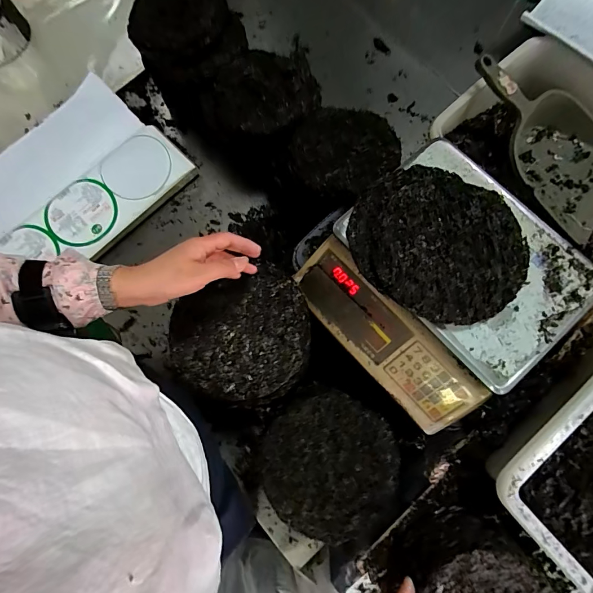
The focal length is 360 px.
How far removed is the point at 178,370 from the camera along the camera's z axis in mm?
503

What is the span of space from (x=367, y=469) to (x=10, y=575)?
1.513ft

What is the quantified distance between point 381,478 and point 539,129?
69.1cm

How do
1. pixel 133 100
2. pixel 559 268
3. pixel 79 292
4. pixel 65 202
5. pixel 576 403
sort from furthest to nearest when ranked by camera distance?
pixel 133 100 > pixel 65 202 > pixel 559 268 > pixel 576 403 > pixel 79 292

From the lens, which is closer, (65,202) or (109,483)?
(109,483)

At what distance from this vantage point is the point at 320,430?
1.801 feet

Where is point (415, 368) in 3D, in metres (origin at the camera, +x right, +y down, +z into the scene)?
(0.176, 0.107, 0.525)

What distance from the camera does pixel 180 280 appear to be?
391 mm

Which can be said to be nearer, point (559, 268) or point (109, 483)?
point (109, 483)

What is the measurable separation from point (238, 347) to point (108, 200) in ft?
1.718

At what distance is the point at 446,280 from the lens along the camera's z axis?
1.549 ft

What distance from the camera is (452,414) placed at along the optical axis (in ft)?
1.694

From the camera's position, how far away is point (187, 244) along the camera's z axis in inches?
16.35

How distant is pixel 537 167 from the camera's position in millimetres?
659

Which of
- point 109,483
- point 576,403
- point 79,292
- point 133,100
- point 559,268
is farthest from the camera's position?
point 133,100

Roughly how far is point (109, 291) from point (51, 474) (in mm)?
220

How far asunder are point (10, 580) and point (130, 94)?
0.993 meters

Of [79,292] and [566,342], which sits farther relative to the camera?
[566,342]

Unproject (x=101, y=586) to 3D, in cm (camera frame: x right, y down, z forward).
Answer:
(-10.0, 14.9, 18.3)

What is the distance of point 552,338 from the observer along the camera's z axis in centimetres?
47.3

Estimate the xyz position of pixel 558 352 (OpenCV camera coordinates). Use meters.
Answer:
(0.422, 0.090, 0.571)

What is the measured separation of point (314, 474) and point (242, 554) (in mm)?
381

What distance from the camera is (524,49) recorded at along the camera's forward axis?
633 millimetres
